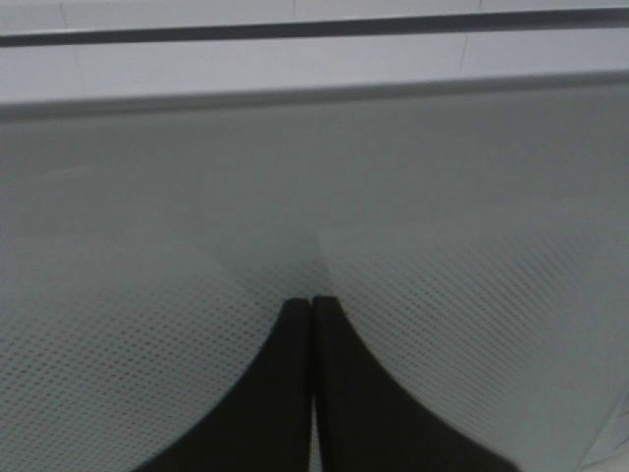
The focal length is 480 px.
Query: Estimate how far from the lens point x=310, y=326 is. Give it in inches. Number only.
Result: 4.0
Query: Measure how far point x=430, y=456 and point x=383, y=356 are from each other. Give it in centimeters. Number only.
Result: 12.3
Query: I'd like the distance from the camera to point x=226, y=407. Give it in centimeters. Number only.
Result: 7.4
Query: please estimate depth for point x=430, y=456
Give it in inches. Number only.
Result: 2.3
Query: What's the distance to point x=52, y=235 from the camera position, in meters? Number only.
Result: 0.135
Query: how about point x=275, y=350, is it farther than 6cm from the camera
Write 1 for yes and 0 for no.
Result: 1
